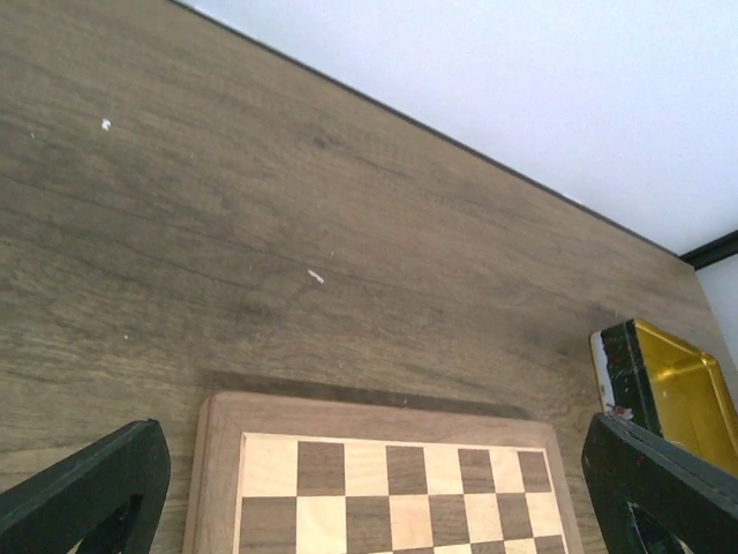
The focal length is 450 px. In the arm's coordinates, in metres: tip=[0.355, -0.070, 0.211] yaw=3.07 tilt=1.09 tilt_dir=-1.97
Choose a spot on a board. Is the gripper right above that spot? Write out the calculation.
Board: pixel (298, 476)
Spot straight below the gripper: (189, 515)
Gap right in the image: about 0.054 m
Gap up in the image: about 0.022 m
Image right, in the arm's axes = (cos(yaw), sin(yaw)) = (cos(3.07), sin(3.07)) = (-0.997, 0.072)
Image up, in the arm's axes = (-sin(yaw), cos(yaw)) = (-0.072, -0.997)
Move = gap right * image right + gap up * image up = 0.054 * (-0.997, 0.072) + 0.022 * (-0.072, -0.997) = (-0.055, -0.018) m
New position = tip + move = (0.355, -0.070) + (-0.055, -0.018) = (0.300, -0.088) m
Distance to move = sqrt((-0.055)^2 + (-0.018)^2) = 0.058 m
Lined up (within 0.02 m)? 0.058 >= 0.02, so no
